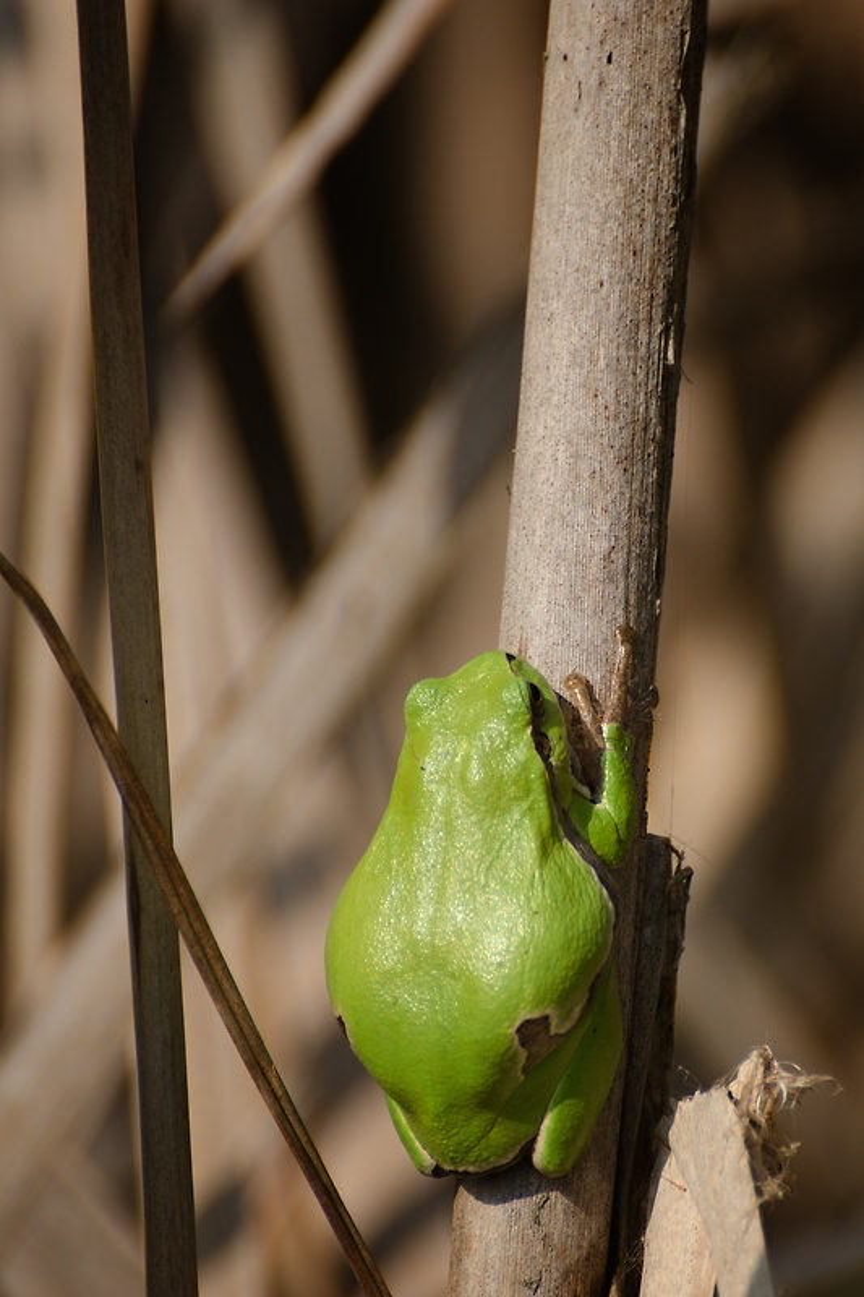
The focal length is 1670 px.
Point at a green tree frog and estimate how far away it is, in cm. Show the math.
Pixel: (491, 923)
Edges: (467, 1171), (511, 655)
Apparent size = sqrt((511 - 467)**2 + (1171 - 655)**2) = 518 px
Physical size ~ 4.0 cm
Depth = focal length * physical size / apparent size = 1670 * 4.0 / 518 = 12.9 cm
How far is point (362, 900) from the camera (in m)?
0.134
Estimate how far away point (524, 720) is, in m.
0.132
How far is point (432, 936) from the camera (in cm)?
12.8
